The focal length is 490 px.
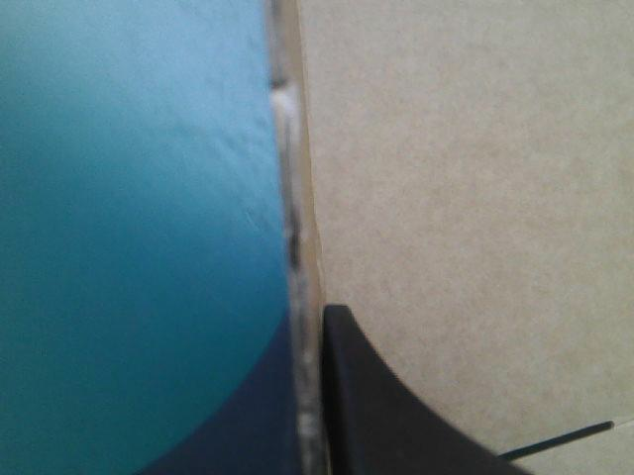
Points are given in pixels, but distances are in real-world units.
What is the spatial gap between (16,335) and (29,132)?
0.10 m

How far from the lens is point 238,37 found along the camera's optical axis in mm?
238

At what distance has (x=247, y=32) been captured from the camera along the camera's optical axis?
0.24 meters

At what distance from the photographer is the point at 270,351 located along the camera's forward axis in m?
0.09

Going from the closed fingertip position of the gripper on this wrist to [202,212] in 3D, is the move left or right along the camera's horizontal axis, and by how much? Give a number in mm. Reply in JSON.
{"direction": "left", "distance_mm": 54}

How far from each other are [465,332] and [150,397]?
0.15m

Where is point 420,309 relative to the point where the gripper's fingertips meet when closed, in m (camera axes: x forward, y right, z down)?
(0.102, 0.047, 0.012)

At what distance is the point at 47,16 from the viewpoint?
243 mm

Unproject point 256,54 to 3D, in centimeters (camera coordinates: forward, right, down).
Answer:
(23.7, -2.7, -7.7)

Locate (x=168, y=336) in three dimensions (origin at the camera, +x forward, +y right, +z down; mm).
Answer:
(230, -67, 58)

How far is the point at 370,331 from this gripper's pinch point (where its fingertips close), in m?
0.11

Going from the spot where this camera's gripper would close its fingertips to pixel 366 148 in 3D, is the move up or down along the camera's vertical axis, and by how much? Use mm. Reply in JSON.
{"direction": "up", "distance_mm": 62}

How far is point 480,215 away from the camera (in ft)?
0.73

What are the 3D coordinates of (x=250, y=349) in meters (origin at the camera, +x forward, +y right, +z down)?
(0.227, -0.029, 0.063)

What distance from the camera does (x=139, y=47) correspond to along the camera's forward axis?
240 millimetres

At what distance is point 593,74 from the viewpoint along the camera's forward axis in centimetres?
22.4

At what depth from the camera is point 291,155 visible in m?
0.24

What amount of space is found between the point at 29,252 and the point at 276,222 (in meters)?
0.12

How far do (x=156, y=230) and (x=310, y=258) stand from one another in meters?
0.07

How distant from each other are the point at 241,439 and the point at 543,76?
21.8 cm

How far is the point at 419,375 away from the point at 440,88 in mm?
132

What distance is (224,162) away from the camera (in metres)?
0.23
